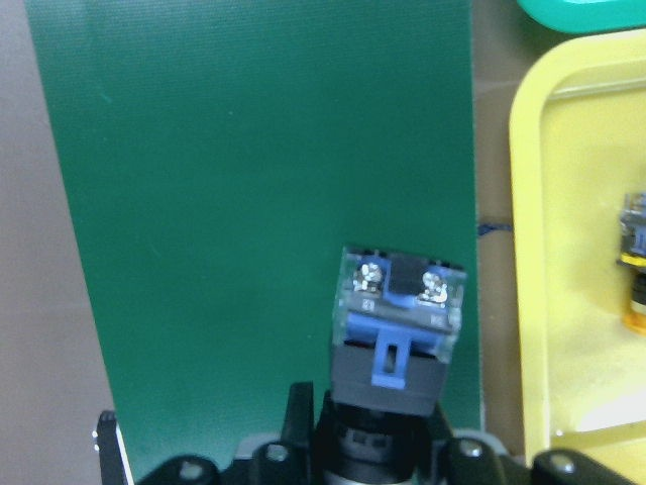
**Question:** I'd like the distance from the camera to the button at (399, 332).
**Answer:** around 12 cm

**Question:** How far away from the viewer does point (198, 33) sit?
**Answer:** around 16 cm

**Question:** Which has the lower depth value, point (455, 215) or point (71, 447)?
**Answer:** point (455, 215)

**Question:** Is point (52, 212) in excess of 30 cm from the lens?
**Answer:** nope

**Question:** Please determine how far apart point (198, 33) and the button at (399, 332) are.
**Answer:** around 12 cm

